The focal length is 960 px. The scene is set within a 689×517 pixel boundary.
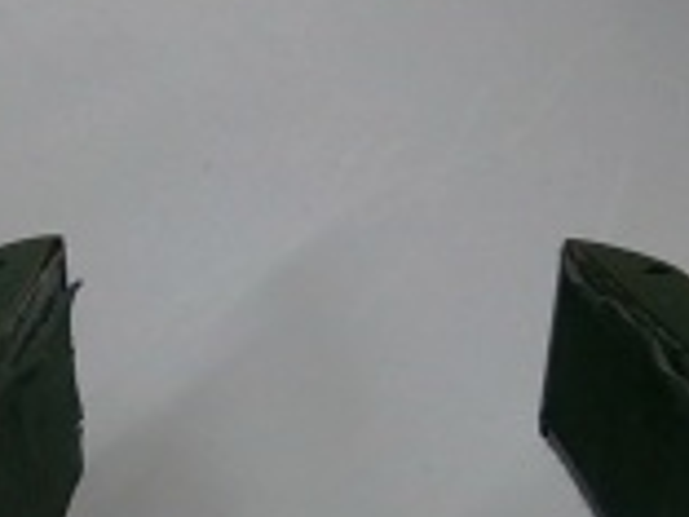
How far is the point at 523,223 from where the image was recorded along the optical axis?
18.4cm

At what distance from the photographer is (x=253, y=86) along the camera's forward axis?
0.595 feet

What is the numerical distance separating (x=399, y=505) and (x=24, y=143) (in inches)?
3.34

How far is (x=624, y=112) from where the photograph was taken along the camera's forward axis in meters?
0.21

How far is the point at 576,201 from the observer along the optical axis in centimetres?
19.2

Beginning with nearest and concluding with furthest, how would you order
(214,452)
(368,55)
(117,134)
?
(214,452) < (117,134) < (368,55)

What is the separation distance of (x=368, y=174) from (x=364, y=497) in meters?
0.06

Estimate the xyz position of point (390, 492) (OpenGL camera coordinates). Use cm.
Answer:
(0.7, -3.6, -14.5)

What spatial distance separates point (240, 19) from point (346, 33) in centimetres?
2.2

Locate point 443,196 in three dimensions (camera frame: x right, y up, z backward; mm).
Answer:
(18, 11, -182)

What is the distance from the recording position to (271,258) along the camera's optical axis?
0.16m

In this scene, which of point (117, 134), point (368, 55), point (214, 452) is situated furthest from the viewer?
point (368, 55)

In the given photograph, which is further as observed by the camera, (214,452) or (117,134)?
(117,134)

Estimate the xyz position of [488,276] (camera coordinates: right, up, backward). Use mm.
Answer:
(25, -3, -174)

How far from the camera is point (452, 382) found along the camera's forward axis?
159 mm

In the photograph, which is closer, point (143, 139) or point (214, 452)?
point (214, 452)

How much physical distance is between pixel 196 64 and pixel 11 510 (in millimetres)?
118

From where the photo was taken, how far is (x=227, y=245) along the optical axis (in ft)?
0.52

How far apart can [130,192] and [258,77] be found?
0.04 m

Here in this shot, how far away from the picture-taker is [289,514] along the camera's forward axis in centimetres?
13.7

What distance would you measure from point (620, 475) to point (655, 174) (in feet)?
0.41

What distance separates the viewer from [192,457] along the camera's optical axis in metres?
0.14
